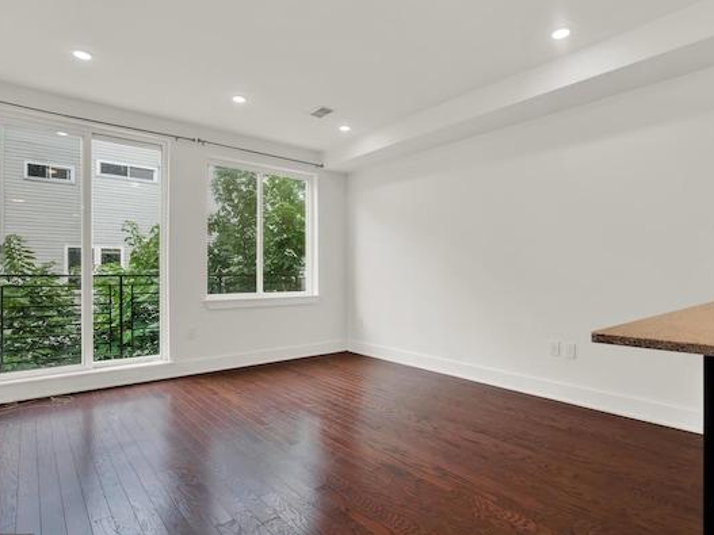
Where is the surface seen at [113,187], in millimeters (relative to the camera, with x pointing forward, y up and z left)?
(4312, 795, 2431)

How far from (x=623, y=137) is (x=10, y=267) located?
5230mm

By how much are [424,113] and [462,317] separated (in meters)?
2.14

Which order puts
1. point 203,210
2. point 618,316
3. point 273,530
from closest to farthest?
point 273,530
point 618,316
point 203,210

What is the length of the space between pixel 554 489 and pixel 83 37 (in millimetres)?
4063

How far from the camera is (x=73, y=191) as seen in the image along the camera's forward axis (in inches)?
161

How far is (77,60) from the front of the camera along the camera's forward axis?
10.8ft

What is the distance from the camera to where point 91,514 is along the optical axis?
1.97 m

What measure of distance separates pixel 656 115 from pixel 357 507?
335 cm

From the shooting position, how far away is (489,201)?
13.7 ft

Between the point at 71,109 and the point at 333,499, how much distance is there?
4127 millimetres

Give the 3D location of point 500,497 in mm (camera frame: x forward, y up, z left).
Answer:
(2038, -1148, -716)

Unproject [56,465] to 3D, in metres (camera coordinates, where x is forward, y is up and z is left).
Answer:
(2.48, -1.15, 1.74)

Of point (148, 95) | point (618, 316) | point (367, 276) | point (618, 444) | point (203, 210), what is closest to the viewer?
point (618, 444)

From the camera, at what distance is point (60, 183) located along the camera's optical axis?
4.03m

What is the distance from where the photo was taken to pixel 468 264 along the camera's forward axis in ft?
14.3

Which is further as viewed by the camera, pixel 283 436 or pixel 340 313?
pixel 340 313

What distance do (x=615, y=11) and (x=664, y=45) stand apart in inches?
15.4

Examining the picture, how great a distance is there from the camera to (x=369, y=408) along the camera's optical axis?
11.3ft

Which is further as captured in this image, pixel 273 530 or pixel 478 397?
pixel 478 397

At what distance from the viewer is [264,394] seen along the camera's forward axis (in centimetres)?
387

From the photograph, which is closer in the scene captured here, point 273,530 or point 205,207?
point 273,530

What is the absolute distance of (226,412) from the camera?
3388mm
